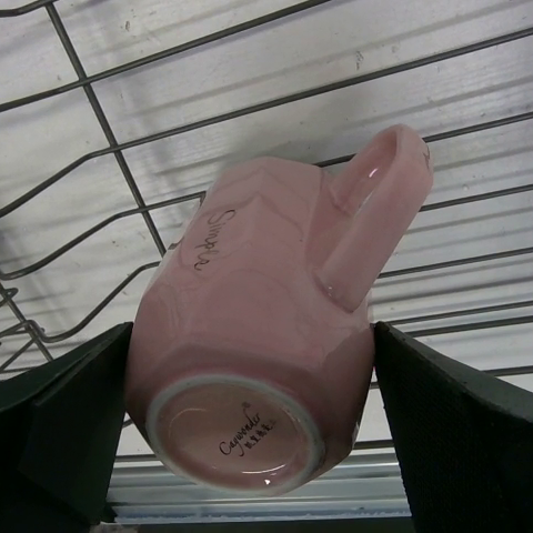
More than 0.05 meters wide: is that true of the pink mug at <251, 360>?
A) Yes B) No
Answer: A
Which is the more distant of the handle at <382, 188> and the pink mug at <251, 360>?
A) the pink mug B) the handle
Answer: B
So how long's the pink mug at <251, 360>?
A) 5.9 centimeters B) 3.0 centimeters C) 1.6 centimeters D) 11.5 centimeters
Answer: D
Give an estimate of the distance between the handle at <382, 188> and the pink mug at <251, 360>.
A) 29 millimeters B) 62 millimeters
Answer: B
